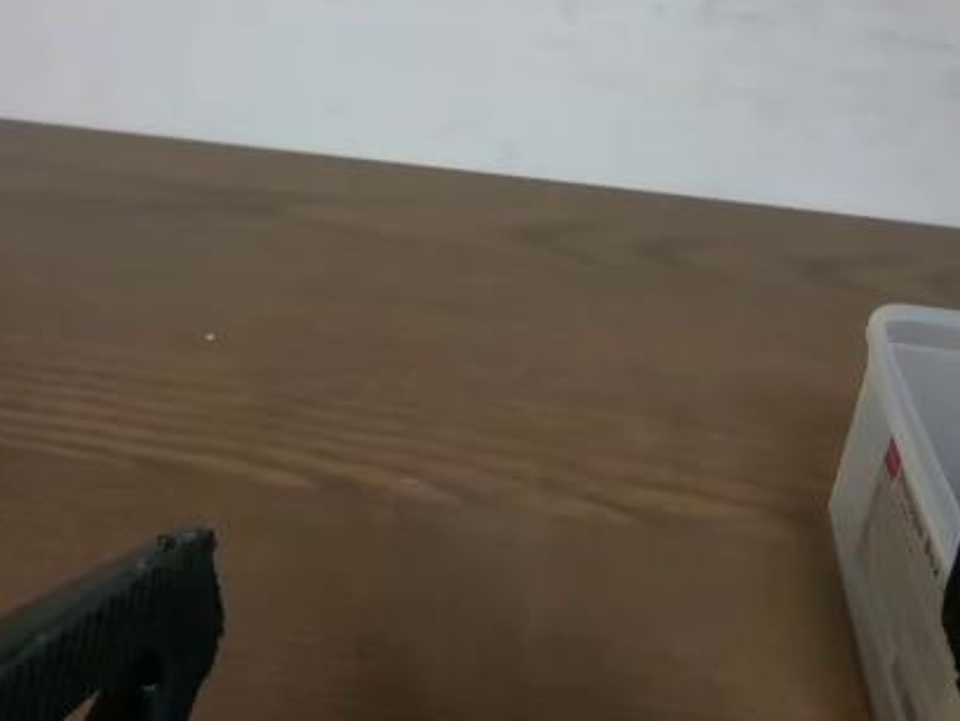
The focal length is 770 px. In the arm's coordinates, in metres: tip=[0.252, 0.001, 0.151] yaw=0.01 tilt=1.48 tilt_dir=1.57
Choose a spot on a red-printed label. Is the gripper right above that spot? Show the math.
Red-printed label: pixel (897, 492)
Where the gripper would land: below the picture
Gap right in the picture ≈ 0.114 m
Gap up in the picture ≈ 0.110 m
Picture right, in the arm's axes = (cos(yaw), sin(yaw)) = (cos(0.01), sin(0.01)) = (1.000, 0.010)
Picture up, in the arm's axes = (-sin(yaw), cos(yaw)) = (-0.010, 1.000)
Move = gap right × picture right + gap up × picture up = 0.114 × (1.000, 0.010) + 0.110 × (-0.010, 1.000) = (0.113, 0.111) m
Target = tip + move = (0.252, 0.001) + (0.113, 0.111) = (0.365, 0.112) m
Length of the move = √(0.113² + 0.111²) = 0.158 m
Lined up (within 0.02 m)? 0.158 ≥ 0.02, so no
